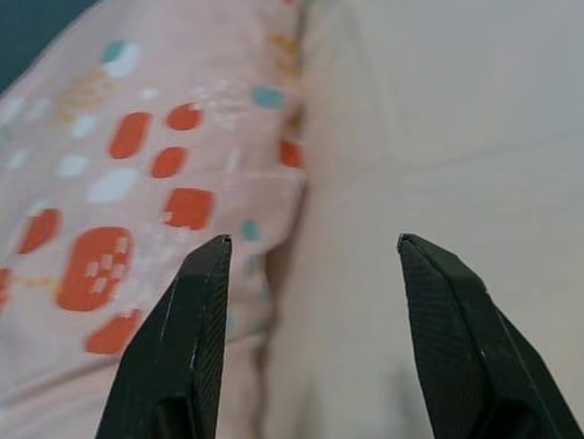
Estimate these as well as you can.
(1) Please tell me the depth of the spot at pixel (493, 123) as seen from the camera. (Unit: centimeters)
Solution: 29.0 centimeters
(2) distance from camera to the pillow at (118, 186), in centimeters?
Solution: 26.3 centimeters
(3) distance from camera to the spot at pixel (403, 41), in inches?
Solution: 15.4 inches
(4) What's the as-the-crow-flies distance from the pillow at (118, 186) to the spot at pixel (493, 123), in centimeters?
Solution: 22.6 centimeters
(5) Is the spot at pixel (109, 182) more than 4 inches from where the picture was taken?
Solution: yes
